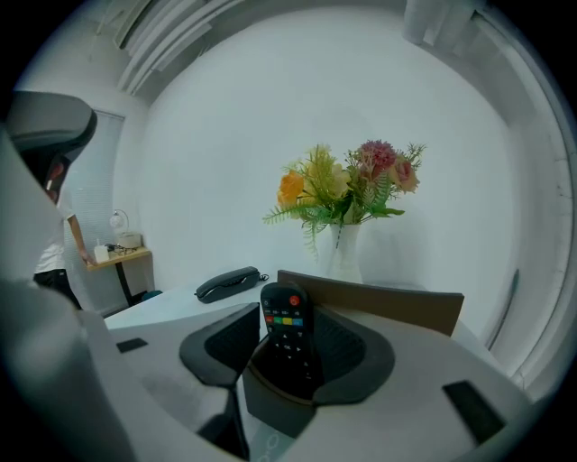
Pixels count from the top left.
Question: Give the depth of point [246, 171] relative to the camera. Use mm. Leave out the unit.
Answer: 510

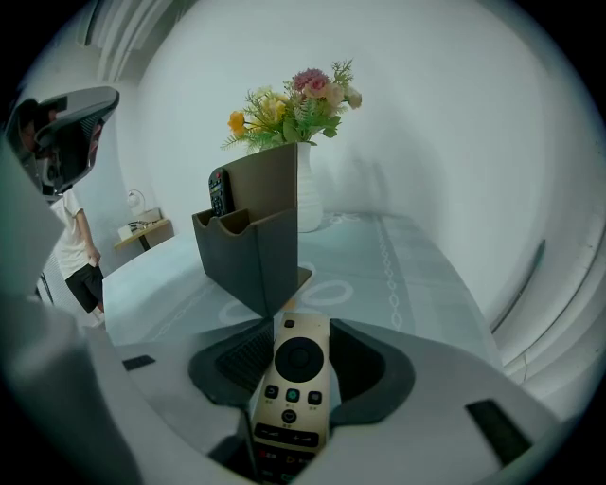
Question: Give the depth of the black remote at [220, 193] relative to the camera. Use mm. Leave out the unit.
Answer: 177

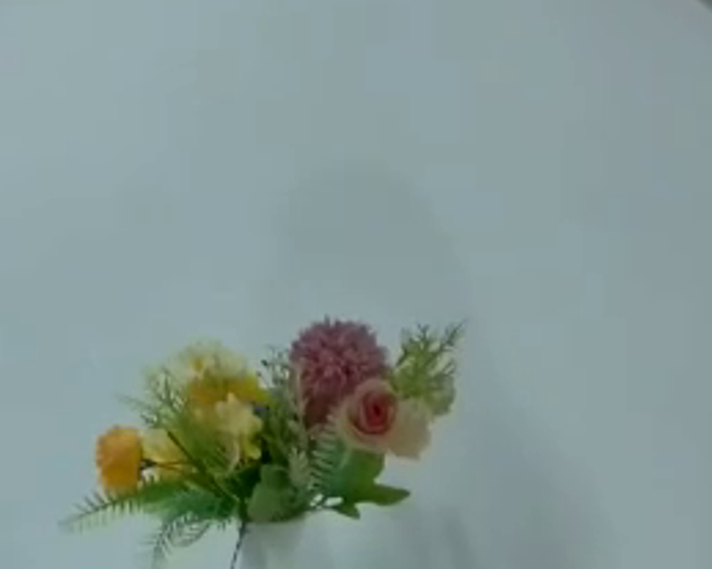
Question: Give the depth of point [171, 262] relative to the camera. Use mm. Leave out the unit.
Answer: 556

